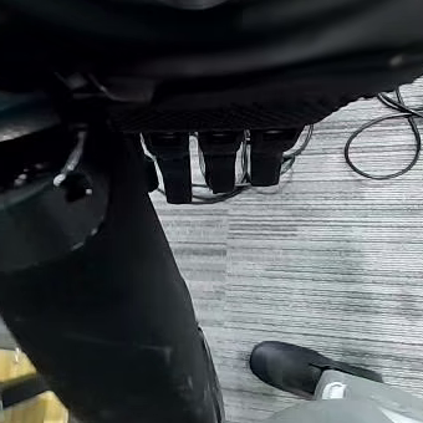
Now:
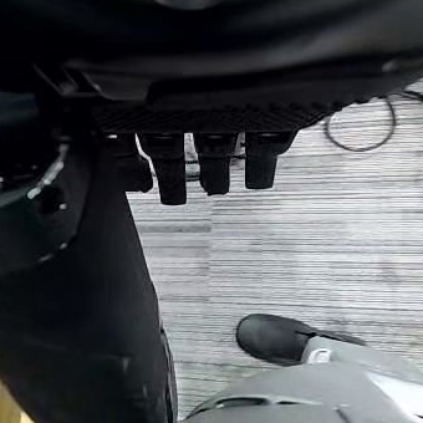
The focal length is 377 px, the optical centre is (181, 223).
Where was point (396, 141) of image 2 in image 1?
[420, 167]
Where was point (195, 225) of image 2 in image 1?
[211, 249]
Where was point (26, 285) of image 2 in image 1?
on the gripper
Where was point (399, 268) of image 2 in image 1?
[420, 301]
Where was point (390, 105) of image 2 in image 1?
[414, 129]
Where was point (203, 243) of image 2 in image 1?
[218, 267]
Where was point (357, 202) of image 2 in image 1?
[377, 230]
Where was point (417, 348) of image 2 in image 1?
out of view
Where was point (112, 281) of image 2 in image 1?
on the gripper
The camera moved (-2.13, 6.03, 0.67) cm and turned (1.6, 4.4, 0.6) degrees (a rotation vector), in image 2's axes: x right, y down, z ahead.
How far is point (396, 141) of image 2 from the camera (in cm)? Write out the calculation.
Same point in image 1: (420, 167)
Lens distortion: small
Corrected for the turn = (420, 167) rotated by (-1.6, -4.4, -0.6) degrees = (380, 178)
Disparity in y = 178 − 141 = 37 px
Pixels from centre = 178 − 223 = -45 px
Depth = (focal length × move down − pixels from centre × move ahead) / disparity = (377 × 6.03 − (-45) × 0.67) / 37 = (2273.31 − (-30.15)) / 37 = 2303.46 / 37 = 62.3 cm
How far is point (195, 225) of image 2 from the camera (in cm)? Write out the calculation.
Same point in image 1: (211, 249)
Lens distortion: small
Corrected for the turn = (211, 249) rotated by (-1.6, -4.4, -0.6) degrees = (182, 259)
Disparity in y = 259 − 225 = 34 px
Pixels from centre = 259 − 223 = 36 px
Depth = (focal length × move down − pixels from centre × move ahead) / disparity = (377 × 6.03 − 36 × 0.67) / 34 = (2273.31 − 24.12) / 34 = 2249.19 / 34 = 66.2 cm
